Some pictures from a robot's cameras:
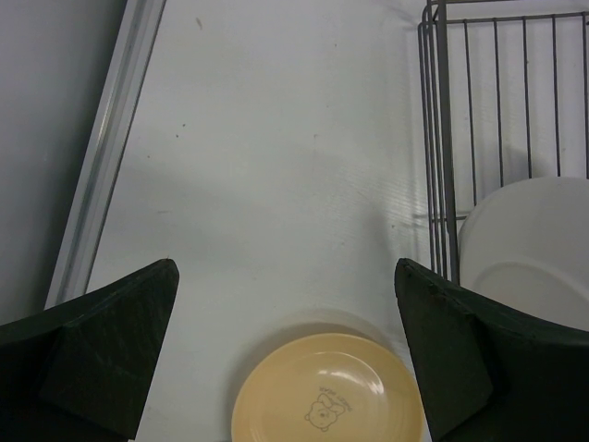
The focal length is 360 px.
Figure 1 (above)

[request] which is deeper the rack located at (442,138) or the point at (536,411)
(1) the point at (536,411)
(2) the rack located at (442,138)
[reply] (2) the rack located at (442,138)
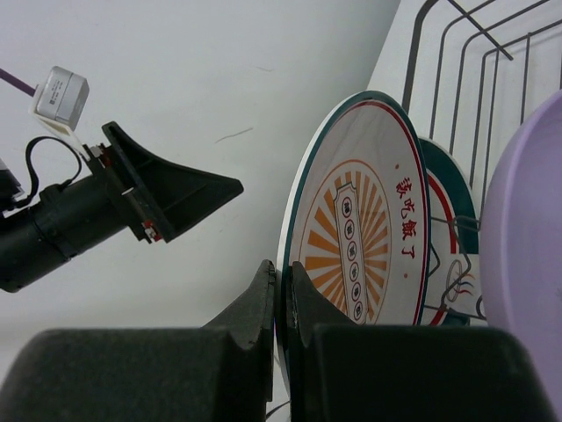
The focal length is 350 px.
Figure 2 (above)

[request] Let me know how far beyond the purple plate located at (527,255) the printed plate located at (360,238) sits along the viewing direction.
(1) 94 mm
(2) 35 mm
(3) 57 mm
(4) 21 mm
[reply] (3) 57 mm
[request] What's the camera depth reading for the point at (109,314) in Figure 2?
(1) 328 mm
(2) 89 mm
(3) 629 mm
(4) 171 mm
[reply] (3) 629 mm
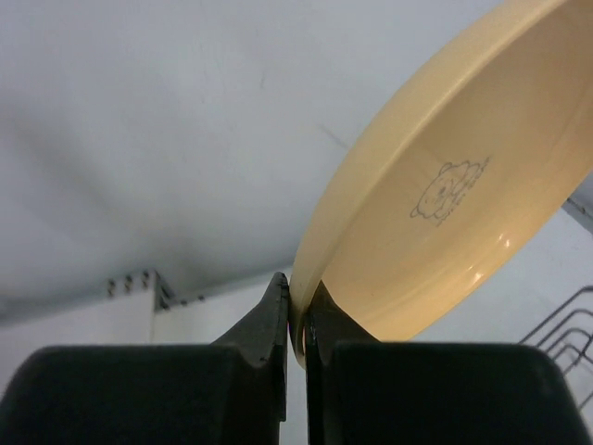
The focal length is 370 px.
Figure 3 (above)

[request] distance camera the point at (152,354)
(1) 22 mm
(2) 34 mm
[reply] (2) 34 mm
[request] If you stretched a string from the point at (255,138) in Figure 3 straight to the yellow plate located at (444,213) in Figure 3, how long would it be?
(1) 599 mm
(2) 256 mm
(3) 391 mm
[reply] (3) 391 mm
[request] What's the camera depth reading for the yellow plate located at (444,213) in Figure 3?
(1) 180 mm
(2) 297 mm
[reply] (1) 180 mm
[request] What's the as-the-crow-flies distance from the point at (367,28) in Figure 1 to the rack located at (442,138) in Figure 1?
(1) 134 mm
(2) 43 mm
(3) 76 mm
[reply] (1) 134 mm
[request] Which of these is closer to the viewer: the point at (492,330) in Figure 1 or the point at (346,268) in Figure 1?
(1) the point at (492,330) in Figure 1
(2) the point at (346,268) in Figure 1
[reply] (1) the point at (492,330) in Figure 1
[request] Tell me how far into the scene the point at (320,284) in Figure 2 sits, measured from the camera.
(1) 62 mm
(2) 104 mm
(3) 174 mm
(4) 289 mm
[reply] (3) 174 mm
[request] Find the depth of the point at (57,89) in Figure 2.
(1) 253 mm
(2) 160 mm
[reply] (1) 253 mm
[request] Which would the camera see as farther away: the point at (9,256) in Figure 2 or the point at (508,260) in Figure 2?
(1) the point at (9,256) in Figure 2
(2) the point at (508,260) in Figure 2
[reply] (1) the point at (9,256) in Figure 2
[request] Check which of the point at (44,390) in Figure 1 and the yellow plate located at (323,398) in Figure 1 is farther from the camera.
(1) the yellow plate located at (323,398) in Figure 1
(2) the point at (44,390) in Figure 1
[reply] (1) the yellow plate located at (323,398) in Figure 1
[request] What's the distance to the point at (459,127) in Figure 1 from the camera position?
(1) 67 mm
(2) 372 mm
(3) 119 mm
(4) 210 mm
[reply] (2) 372 mm
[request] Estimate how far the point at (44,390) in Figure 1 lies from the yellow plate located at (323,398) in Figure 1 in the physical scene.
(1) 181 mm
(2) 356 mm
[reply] (2) 356 mm
